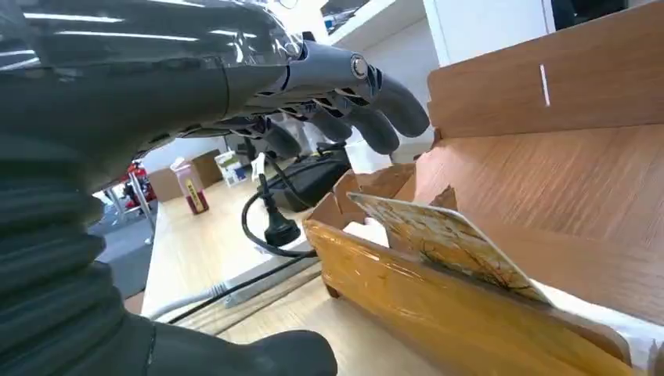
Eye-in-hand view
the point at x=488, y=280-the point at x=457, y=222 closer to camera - the point at x=457, y=222
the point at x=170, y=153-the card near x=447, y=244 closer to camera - the card near x=447, y=244
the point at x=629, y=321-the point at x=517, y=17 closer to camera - the point at x=629, y=321
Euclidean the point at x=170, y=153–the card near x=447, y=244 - 1.431 m
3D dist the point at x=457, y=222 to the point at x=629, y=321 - 0.074 m
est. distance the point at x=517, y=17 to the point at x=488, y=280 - 0.390 m
